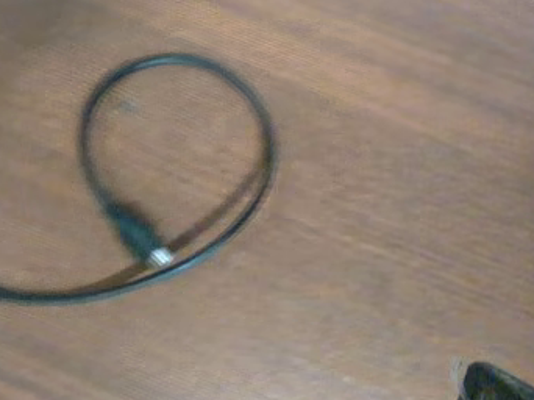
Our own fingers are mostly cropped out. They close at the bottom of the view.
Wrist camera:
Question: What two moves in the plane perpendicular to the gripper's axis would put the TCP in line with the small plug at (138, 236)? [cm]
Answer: left by 5.0 / down by 8.5

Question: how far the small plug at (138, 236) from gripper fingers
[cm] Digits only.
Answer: 23.3

